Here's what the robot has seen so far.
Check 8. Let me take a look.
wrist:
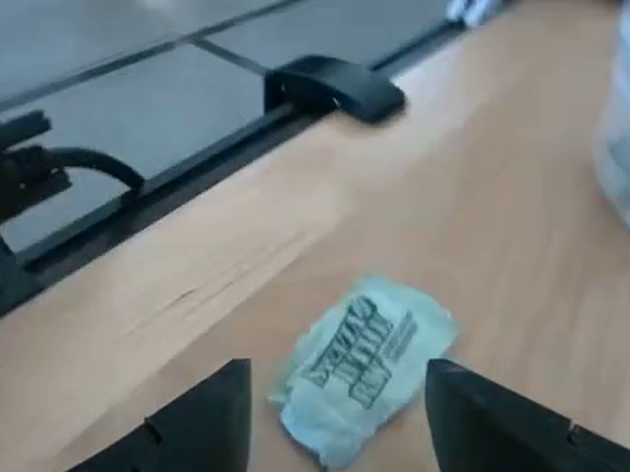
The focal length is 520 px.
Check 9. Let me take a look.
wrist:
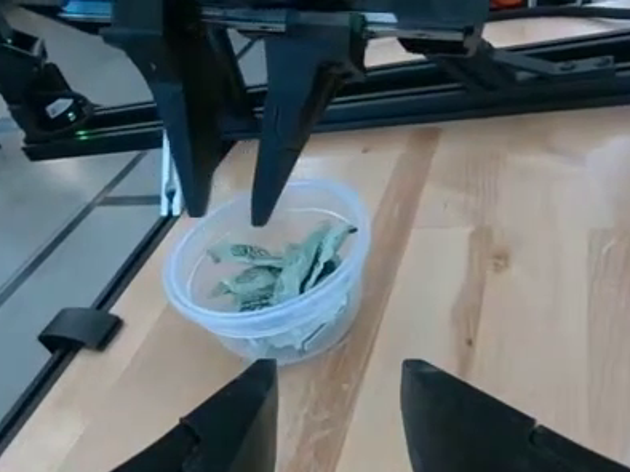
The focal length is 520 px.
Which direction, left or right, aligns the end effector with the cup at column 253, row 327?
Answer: Hmm, left.
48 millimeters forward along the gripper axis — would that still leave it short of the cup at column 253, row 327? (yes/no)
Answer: Yes
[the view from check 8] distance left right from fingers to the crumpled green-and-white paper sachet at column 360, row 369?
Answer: Should be 7 millimeters to the right.
